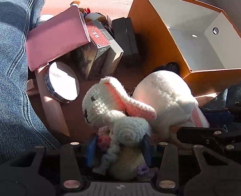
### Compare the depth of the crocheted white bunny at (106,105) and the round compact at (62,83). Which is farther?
round compact

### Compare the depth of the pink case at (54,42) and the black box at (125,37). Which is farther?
black box

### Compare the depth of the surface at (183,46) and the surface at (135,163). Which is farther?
surface at (183,46)

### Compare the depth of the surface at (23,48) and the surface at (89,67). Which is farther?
surface at (89,67)

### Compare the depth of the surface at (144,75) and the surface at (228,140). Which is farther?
surface at (144,75)

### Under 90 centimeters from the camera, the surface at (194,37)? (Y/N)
Y

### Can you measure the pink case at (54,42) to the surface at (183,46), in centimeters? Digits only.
34

